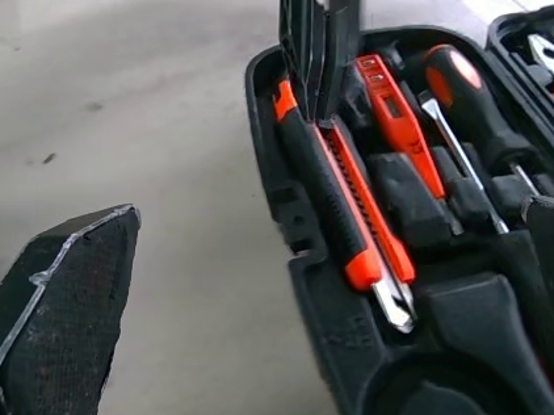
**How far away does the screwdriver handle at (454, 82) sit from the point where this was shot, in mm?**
260mm.

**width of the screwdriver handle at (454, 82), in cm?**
2.3cm.

